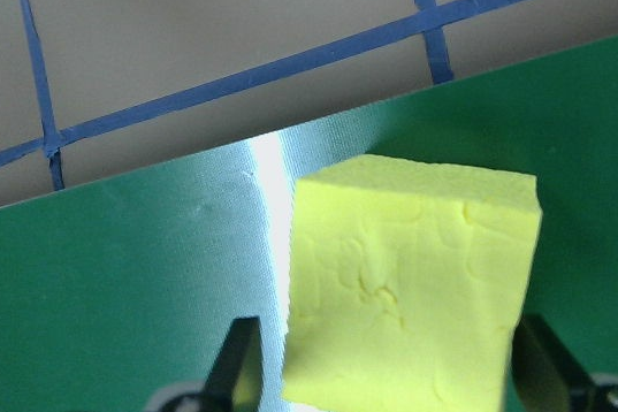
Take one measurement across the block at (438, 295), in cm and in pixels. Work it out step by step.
Real size ≈ 6.0 cm
Opposite edges: (290, 278), (521, 305)
Size in pixels = sqrt((521 - 290)^2 + (305 - 278)^2) = 233 px
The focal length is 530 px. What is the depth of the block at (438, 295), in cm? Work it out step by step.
Depth = focal length * real size / size in pixels = 530 * 6.0 / 233 = 13.6 cm
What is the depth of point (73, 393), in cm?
23.8
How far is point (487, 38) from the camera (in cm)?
24.5
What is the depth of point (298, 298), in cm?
14.4
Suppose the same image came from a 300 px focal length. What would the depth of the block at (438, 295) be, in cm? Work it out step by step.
Depth = focal length * real size / size in pixels = 300 * 6.0 / 233 = 7.7 cm
